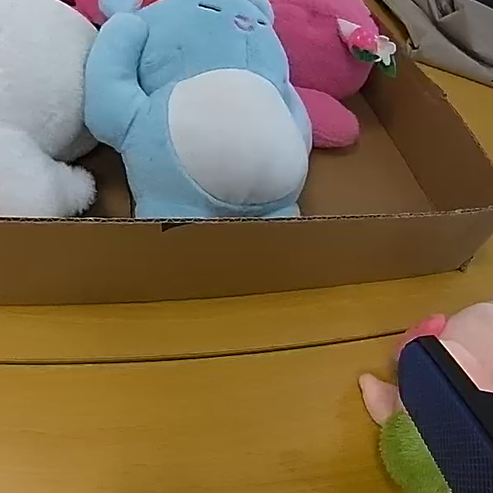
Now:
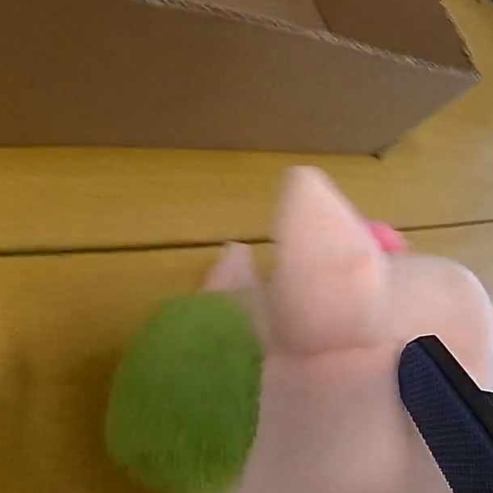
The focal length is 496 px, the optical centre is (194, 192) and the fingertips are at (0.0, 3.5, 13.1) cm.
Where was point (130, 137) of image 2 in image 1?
[308, 284]
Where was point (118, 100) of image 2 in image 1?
[303, 265]
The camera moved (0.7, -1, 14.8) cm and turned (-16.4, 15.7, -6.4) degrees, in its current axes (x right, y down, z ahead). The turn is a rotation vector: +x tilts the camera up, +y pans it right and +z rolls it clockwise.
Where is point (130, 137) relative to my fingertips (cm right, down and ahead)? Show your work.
Match in image 1: (308, 284)
Lens distortion: too large to triangulate
Estimated depth: about 18.9 cm
Right of the camera = (x - centre x) * depth / focal length = (130 - 194) * 18.9 / 496 = -2.4 cm
Down from the camera = (y - centre y) * depth / focal length = (137 - 192) * 18.9 / 496 = -2.1 cm
From the fingertips = (right, down, depth) - fingertips = (-2.4, -2.1, 18.9) - (0.0, 3.5, 13.1) = (-2.4, -5.6, 5.8) cm
Between the fingers? no
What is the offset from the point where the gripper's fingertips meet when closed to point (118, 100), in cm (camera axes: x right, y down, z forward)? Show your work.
Match in image 1: (303, 265)
Lens distortion: too large to triangulate
Estimated depth: about 16.1 cm
Right of the camera = (x - centre x) * depth / focal length = (118 - 194) * 16.1 / 496 = -2.5 cm
Down from the camera = (y - centre y) * depth / focal length = (100 - 192) * 16.1 / 496 = -3.0 cm
From the fingertips = (right, down, depth) - fingertips = (-2.5, -3.0, 16.1) - (0.0, 3.5, 13.1) = (-2.5, -6.5, 3.0) cm
Between the fingers? no
